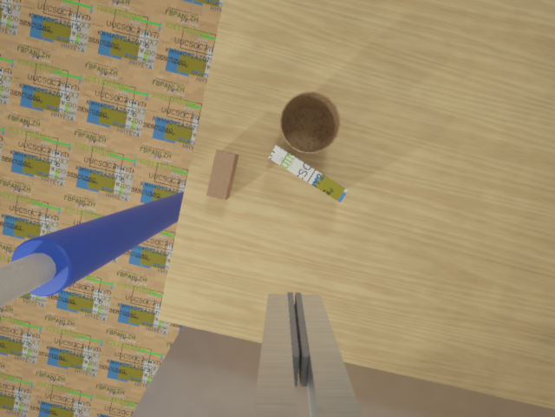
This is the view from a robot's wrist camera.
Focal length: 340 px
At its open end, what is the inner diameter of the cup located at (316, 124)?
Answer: 72 millimeters.
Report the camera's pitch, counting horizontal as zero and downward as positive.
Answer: 82 degrees.
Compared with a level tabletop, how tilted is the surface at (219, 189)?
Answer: 0 degrees.
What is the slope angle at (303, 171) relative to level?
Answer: 0 degrees.
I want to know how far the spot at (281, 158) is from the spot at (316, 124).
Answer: 97 millimeters.
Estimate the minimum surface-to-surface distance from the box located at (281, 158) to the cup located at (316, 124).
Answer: 8 millimeters.
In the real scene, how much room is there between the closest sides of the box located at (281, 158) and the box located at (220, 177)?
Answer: 45 millimeters.
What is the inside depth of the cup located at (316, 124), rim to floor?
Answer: 69 millimeters.
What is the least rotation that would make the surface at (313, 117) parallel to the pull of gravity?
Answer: 90 degrees.
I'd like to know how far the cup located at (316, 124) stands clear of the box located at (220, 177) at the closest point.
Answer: 68 millimeters.
